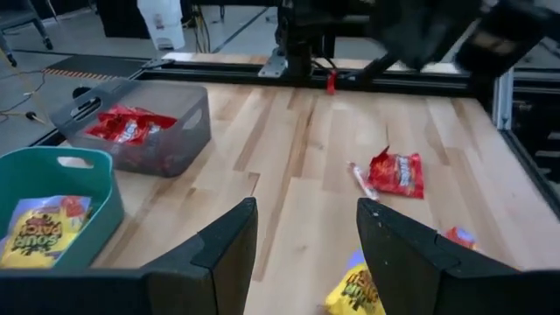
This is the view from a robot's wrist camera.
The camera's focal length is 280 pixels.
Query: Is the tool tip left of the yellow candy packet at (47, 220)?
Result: No.
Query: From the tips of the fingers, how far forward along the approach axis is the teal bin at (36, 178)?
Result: About 21.7 cm.
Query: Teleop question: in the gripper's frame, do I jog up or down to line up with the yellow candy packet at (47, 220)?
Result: Down.
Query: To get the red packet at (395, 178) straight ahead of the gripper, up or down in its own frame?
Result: Down.
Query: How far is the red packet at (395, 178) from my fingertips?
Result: About 30.0 cm.
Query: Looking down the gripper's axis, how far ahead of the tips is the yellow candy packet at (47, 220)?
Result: About 16.0 cm.
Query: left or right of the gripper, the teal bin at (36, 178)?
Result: Left.
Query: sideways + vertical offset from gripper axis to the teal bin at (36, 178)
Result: 31.2 cm left, 8.2 cm down.
